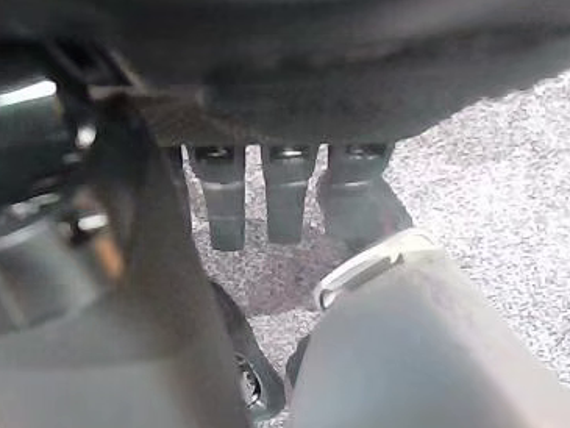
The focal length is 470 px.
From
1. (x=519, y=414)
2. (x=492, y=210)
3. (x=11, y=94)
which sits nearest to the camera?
(x=11, y=94)

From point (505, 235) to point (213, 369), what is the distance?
0.500m

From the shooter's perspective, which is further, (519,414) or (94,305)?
(519,414)

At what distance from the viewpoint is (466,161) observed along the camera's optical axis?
1.693ft

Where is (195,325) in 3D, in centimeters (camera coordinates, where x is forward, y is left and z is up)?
(7.2, 1.4, -1.7)

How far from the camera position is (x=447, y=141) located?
0.517 meters

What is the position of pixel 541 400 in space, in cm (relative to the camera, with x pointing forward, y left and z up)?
(11.7, -6.2, -4.6)

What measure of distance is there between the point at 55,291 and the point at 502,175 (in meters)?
0.522

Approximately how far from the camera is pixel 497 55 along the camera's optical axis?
6.5 centimetres

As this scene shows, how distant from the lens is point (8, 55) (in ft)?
0.190

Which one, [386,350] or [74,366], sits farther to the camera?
[386,350]

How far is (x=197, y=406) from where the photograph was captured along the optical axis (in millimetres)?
71

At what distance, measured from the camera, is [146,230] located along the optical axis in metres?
0.064

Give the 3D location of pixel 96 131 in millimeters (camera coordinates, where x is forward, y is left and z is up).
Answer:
(61, 25, 11)

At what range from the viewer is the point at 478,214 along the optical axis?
517 millimetres

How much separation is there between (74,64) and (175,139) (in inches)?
0.85

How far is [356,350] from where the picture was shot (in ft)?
0.416

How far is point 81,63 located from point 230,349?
0.052m

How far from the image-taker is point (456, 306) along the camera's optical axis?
142 millimetres

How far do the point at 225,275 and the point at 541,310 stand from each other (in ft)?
1.132

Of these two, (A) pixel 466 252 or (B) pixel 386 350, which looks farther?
(A) pixel 466 252

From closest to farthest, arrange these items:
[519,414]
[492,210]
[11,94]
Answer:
[11,94] < [519,414] < [492,210]
